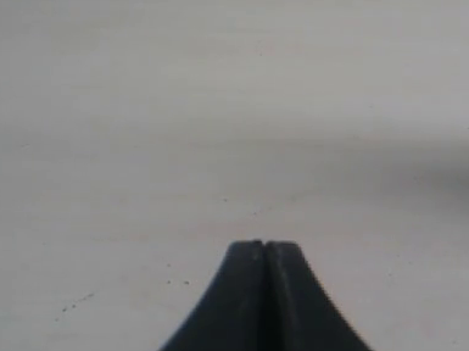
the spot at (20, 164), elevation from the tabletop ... 0.0 in.
